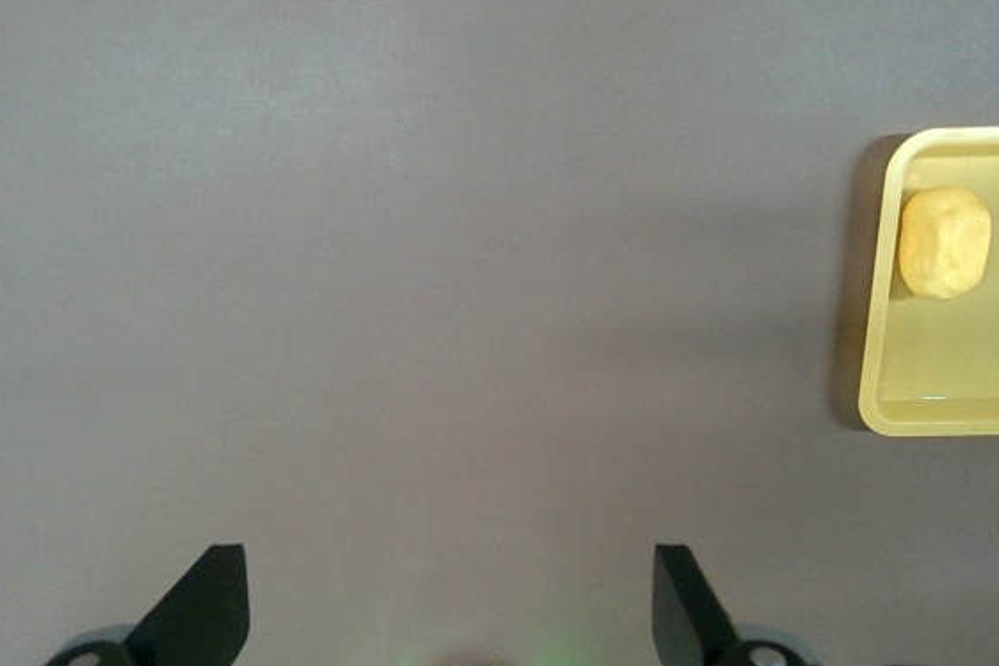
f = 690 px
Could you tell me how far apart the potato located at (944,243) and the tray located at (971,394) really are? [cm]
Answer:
16.9 cm
